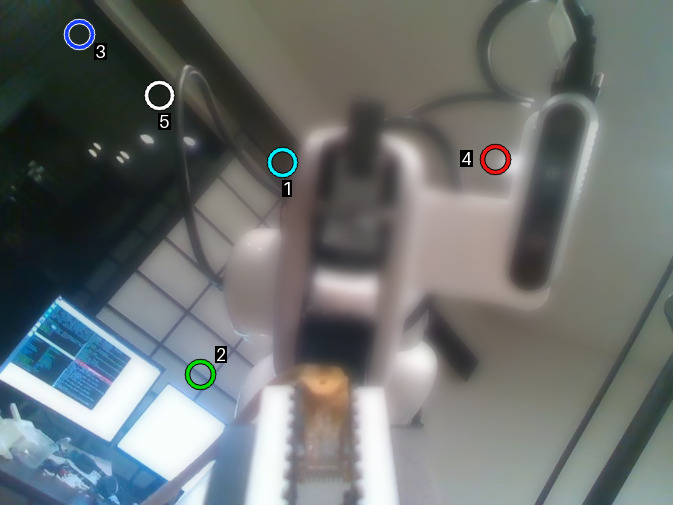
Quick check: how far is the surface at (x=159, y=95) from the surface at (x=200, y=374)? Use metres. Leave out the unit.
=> 1.84
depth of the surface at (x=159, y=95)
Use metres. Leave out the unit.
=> 4.04
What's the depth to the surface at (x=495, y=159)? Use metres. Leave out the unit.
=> 3.30
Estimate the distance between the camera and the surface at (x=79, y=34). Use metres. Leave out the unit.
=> 3.68
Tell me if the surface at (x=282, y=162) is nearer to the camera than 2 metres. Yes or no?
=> no
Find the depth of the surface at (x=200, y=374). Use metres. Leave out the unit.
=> 4.34
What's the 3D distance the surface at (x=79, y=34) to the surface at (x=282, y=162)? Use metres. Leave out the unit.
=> 1.40
